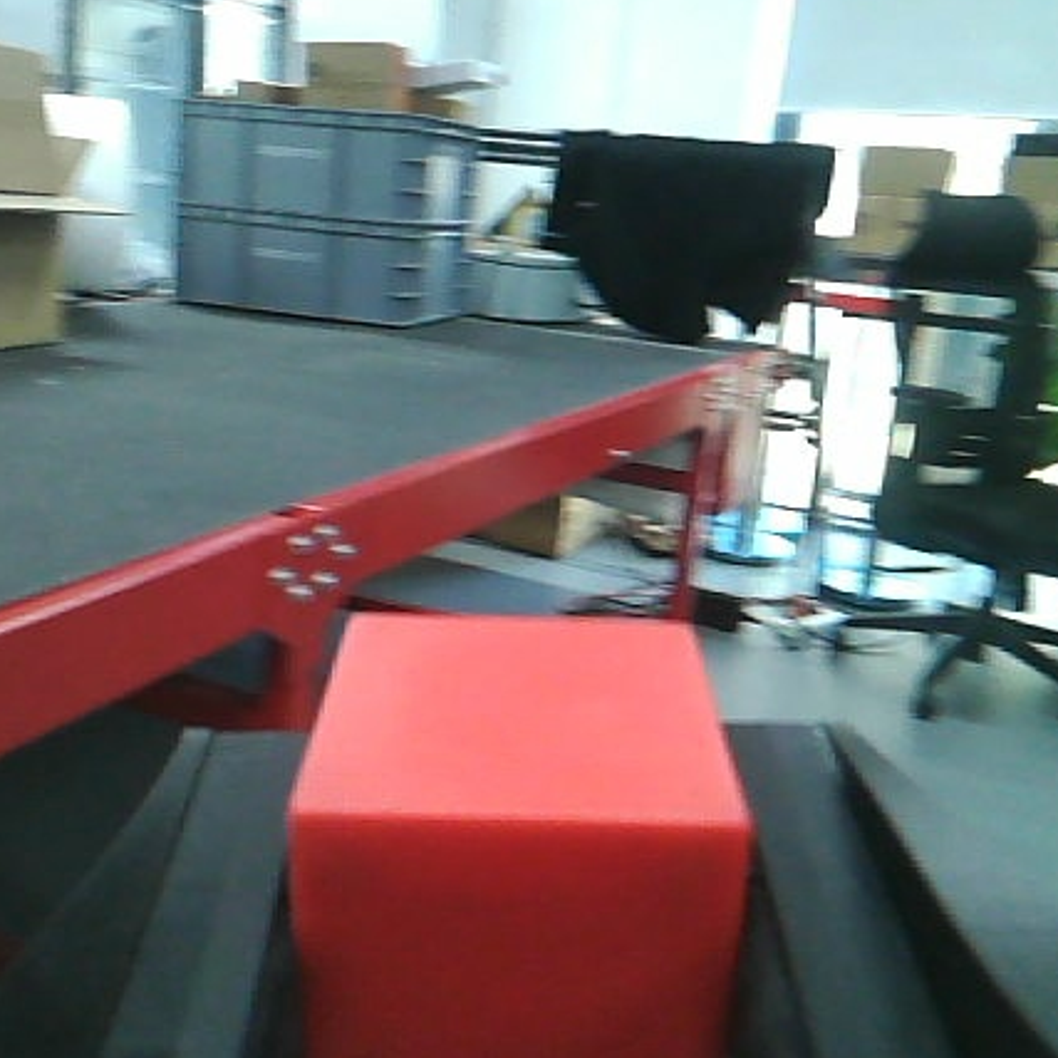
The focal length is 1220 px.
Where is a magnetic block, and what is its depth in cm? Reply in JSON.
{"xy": [526, 836], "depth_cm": 8.8}
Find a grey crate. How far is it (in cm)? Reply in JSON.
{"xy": [360, 167], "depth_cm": 243.5}
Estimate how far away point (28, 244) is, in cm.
191.8
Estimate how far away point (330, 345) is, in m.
2.212
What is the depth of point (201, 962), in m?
0.082
